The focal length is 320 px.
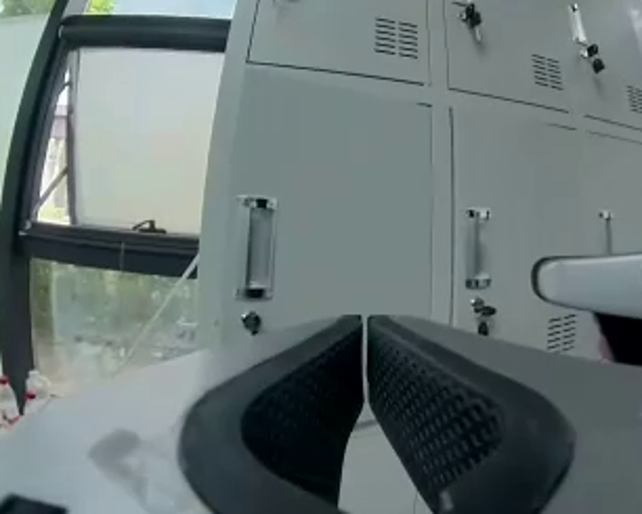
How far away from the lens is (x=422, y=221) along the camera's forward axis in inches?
15.58

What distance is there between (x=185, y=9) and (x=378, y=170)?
1.224 metres

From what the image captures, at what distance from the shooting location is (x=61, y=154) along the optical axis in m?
1.086

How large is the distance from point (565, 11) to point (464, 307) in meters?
0.618

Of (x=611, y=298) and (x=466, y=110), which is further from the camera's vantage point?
(x=466, y=110)

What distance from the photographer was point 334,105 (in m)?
0.369

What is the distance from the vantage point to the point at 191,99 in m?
1.076

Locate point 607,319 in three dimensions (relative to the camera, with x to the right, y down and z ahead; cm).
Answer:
(15.1, 4.5, 13.8)

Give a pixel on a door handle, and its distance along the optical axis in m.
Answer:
(259,246), 0.347 m

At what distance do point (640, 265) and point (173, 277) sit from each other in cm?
115.1

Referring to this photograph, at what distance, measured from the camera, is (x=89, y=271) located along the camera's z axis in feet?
3.697

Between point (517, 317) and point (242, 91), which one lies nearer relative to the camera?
point (242, 91)

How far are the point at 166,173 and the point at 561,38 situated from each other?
1.291 metres

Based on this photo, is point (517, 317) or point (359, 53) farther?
point (517, 317)

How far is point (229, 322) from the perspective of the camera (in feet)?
1.174

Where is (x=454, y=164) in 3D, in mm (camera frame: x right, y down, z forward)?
(182, -120, 394)

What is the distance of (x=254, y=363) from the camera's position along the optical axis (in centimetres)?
7.9

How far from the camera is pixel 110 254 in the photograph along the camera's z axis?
1011mm
